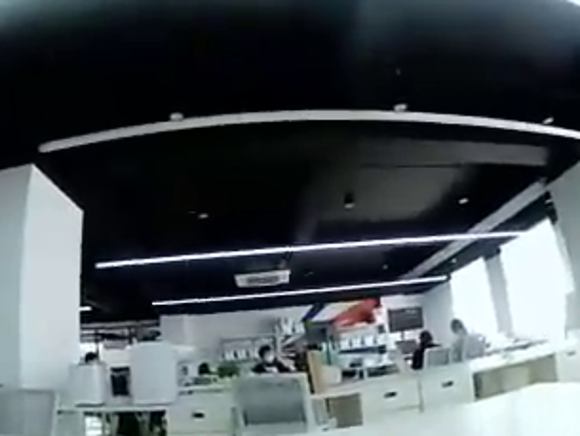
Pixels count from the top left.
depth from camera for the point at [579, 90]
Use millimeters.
about 2848 millimeters
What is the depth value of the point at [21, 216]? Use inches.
about 96.2 inches
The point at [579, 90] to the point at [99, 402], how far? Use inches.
about 181.1 inches
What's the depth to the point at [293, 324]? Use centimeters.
about 500.8 centimeters
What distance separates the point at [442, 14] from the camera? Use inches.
about 89.6 inches
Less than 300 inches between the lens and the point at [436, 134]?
yes
